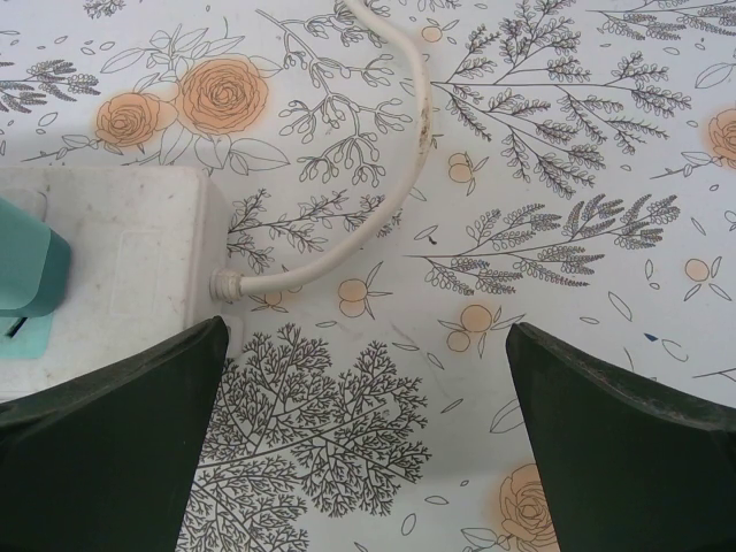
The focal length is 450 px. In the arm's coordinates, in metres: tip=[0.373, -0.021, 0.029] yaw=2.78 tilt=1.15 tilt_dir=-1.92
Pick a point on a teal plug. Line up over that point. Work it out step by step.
Teal plug: at (29, 259)
Going straight down, the gripper lands at: (366, 341)
Gap right in the image ≈ -0.092 m
Gap up in the image ≈ 0.014 m
Image right, in the arm's axes = (cos(yaw), sin(yaw)) = (cos(2.78), sin(2.78)) = (-0.935, 0.354)
Image up, in the arm's axes = (-sin(yaw), cos(yaw)) = (-0.354, -0.935)
Move = gap right · image right + gap up · image up = -0.092 · (-0.935, 0.354) + 0.014 · (-0.354, -0.935) = (0.081, -0.046) m
Target = tip + move = (0.373, -0.021) + (0.081, -0.046) = (0.454, -0.067) m
Distance to move = √(0.081² + (-0.046)²) = 0.093 m
Already lined up (within 0.02 m)? 0.093 ≥ 0.02, so no
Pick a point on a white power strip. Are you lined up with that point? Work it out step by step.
White power strip: at (116, 265)
Going straight down, the gripper lands at: (366, 341)
Gap right in the image ≈ -0.079 m
Gap up in the image ≈ 0.019 m
Image right, in the arm's axes = (cos(yaw), sin(yaw)) = (cos(2.78), sin(2.78)) = (-0.935, 0.354)
Image up, in the arm's axes = (-sin(yaw), cos(yaw)) = (-0.354, -0.935)
Move = gap right · image right + gap up · image up = -0.079 · (-0.935, 0.354) + 0.019 · (-0.354, -0.935) = (0.067, -0.046) m
Target = tip + move = (0.373, -0.021) + (0.067, -0.046) = (0.440, -0.067) m
Distance to move = √(0.067² + (-0.046)²) = 0.081 m
Lined up (within 0.02 m)? 0.081 ≥ 0.02, so no
